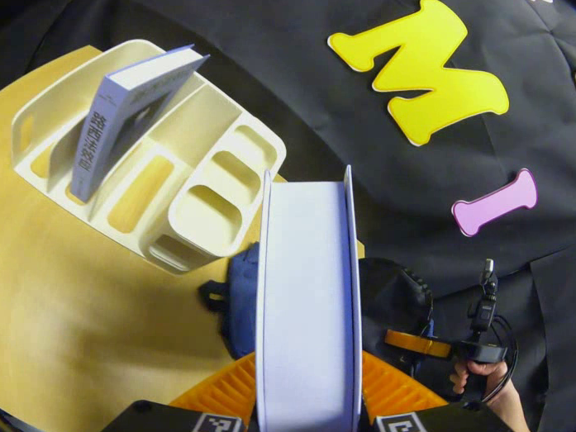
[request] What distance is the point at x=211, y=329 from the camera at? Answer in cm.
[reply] 37 cm
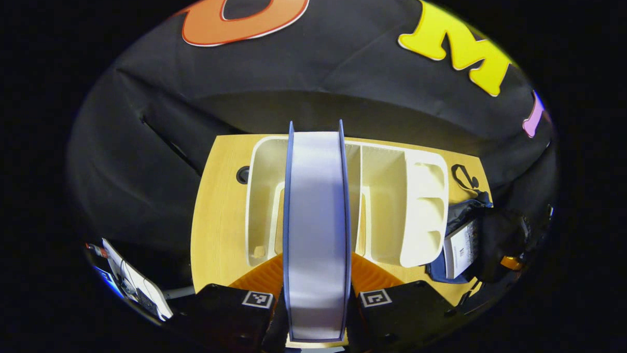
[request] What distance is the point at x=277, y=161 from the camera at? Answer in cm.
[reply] 29 cm
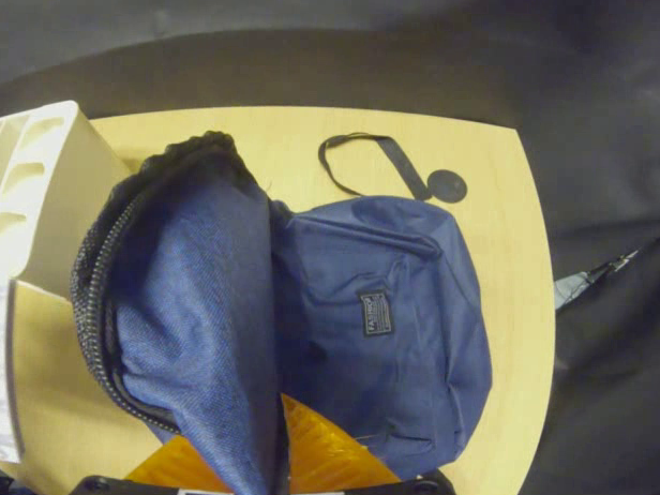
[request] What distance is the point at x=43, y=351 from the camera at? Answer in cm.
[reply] 39 cm
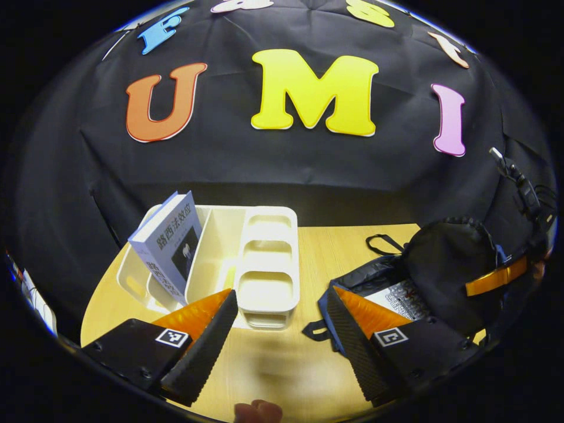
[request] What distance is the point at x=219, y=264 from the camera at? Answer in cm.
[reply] 43 cm
